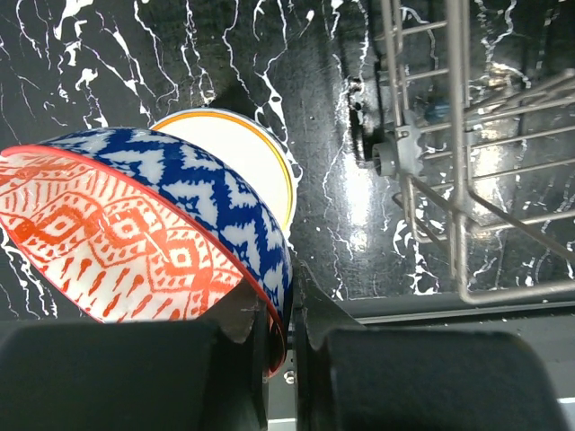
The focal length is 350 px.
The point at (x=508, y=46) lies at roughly 10.6 in from the camera.
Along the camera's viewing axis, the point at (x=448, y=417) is 1.2 in out.
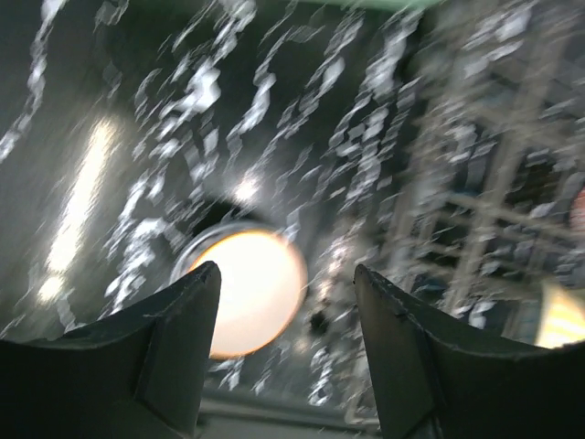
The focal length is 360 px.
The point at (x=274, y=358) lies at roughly 16.8 in from the camera.
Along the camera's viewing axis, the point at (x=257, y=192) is 14.6 in out.
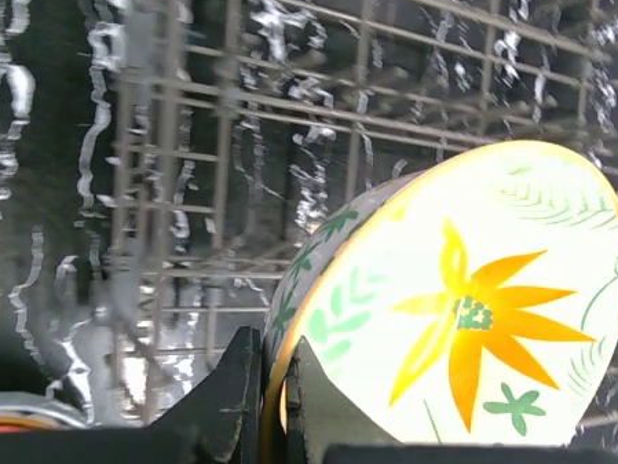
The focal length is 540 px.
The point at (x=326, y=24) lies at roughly 14.9 in from the camera.
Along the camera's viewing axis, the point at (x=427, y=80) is 16.7 in out.
